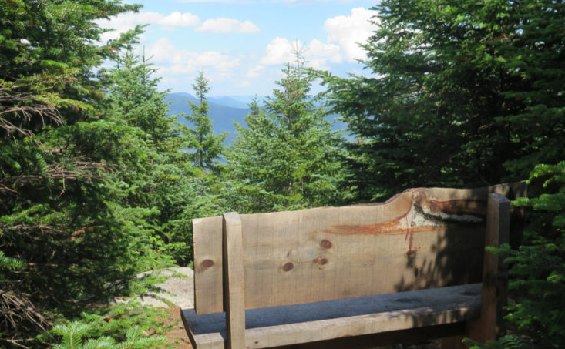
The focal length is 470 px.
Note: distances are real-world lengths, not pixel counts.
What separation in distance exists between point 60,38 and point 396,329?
5.28 metres

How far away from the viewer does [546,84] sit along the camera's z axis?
5661 mm

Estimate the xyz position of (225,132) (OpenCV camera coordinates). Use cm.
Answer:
(-305, -224, 2508)

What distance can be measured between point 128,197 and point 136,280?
4.51 m

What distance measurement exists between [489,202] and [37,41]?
208 inches

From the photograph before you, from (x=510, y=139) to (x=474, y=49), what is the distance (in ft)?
5.08

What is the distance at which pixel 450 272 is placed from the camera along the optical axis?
376 centimetres

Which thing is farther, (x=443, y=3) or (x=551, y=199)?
(x=443, y=3)

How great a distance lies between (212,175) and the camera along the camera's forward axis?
21.1 m

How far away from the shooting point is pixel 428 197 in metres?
3.55

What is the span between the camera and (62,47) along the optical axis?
20.2 feet

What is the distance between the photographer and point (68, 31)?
5.92 meters

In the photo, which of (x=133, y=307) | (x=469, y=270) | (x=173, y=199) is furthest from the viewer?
(x=173, y=199)

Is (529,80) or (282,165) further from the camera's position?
(282,165)

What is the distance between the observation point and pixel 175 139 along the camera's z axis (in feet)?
54.6

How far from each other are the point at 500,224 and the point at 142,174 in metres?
6.33

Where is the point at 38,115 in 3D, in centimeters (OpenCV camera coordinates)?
(-289, -69, 554)

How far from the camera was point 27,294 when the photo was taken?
4337 millimetres

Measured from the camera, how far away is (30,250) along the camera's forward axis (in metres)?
5.03

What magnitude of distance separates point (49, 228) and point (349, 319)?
3.18m

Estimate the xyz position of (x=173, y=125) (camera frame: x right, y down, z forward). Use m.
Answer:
(-4.04, -1.81, 17.32)

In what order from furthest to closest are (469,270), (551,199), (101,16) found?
(101,16) > (469,270) > (551,199)
